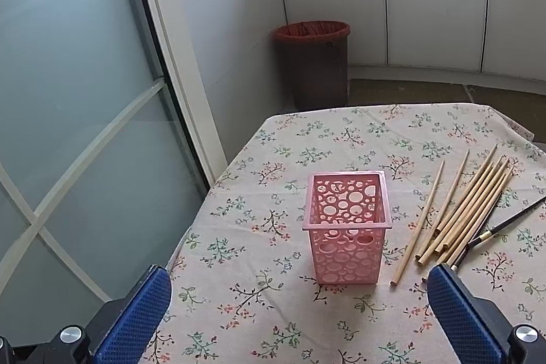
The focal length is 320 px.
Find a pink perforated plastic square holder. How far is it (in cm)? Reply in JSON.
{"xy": [346, 228], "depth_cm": 26.8}
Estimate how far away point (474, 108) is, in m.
0.547
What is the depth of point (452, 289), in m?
0.089
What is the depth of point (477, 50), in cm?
104.9
